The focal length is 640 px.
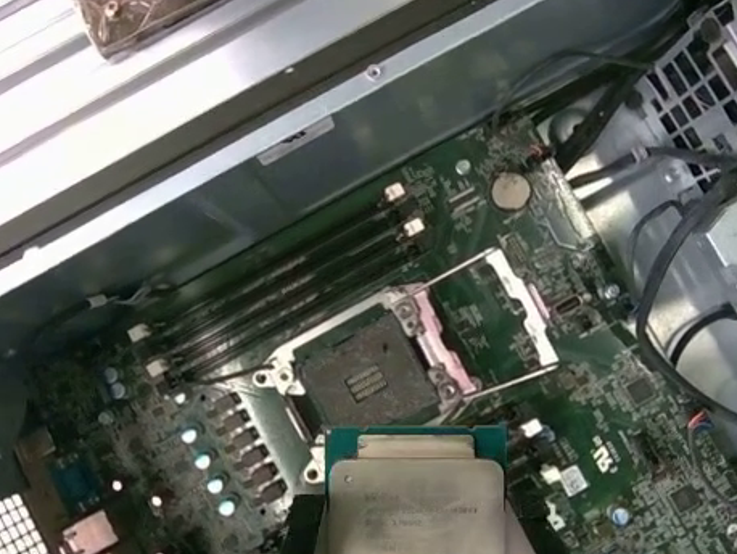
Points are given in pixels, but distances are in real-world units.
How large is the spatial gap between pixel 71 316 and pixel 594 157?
279 millimetres

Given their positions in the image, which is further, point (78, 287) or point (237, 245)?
point (237, 245)

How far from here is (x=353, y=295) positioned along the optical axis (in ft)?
1.091

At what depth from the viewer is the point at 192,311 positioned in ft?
1.100

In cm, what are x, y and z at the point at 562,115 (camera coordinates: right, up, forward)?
(10.8, 9.0, 35.3)

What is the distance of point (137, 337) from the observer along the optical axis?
1.047 feet

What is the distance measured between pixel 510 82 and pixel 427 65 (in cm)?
12.0

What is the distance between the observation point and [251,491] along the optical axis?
1.076 ft

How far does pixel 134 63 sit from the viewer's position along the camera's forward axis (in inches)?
14.69

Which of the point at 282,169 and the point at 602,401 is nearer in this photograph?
the point at 282,169

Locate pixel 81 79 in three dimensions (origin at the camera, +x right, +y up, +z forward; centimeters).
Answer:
(-16.8, 11.5, 37.4)

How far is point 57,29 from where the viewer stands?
0.377 metres

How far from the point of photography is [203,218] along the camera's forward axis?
26.5 centimetres

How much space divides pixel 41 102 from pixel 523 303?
0.978 ft

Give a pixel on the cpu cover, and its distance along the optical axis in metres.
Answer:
(486, 319), 0.331 metres

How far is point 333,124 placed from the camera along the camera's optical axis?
23.5 centimetres

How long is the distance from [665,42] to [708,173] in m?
0.069

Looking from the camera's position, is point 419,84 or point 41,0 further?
point 41,0
